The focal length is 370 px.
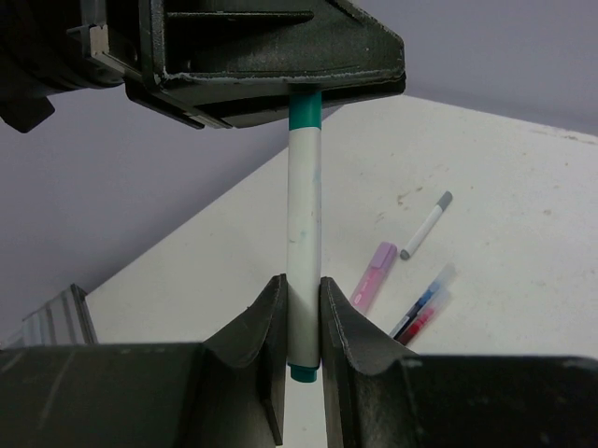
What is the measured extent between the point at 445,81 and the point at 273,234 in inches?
16.55

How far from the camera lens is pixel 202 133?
669mm

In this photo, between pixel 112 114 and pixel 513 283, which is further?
pixel 112 114

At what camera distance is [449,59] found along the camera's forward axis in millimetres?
625

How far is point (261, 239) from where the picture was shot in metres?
0.574

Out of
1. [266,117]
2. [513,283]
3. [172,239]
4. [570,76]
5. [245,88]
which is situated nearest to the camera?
[245,88]

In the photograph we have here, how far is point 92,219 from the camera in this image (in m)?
0.620

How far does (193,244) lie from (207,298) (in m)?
0.132

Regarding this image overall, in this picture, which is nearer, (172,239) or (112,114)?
(112,114)

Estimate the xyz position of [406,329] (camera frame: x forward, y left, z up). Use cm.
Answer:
(38.9, -10.7, -10.6)

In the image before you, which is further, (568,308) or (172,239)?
(172,239)

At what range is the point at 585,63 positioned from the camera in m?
0.472

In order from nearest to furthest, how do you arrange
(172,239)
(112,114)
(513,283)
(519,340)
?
1. (519,340)
2. (513,283)
3. (112,114)
4. (172,239)

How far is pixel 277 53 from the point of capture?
12.3 cm

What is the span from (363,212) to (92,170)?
0.436 metres

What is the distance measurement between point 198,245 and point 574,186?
545 millimetres

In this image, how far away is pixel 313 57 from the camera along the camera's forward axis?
0.400ft

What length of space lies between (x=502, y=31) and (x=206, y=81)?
56.7cm

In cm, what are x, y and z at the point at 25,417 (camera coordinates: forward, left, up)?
(3.4, 2.6, -1.8)

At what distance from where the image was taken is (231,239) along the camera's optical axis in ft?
1.963

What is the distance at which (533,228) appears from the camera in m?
0.430

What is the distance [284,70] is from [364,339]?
3.53 inches

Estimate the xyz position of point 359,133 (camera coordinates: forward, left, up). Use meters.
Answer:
(0.691, -0.099, 0.182)
